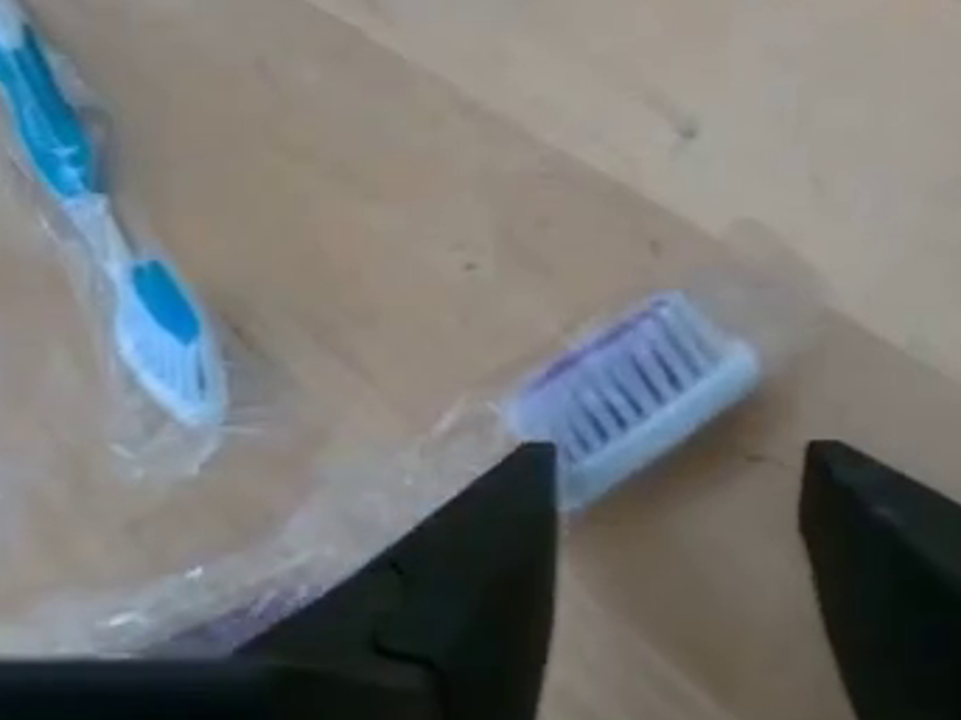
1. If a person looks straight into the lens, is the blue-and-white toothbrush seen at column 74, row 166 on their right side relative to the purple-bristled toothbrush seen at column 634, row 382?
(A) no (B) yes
(B)
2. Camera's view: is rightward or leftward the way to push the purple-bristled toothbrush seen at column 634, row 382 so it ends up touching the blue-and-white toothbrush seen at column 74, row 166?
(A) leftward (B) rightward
(A)
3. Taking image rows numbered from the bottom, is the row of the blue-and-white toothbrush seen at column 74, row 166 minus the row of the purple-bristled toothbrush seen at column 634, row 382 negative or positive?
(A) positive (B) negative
(A)
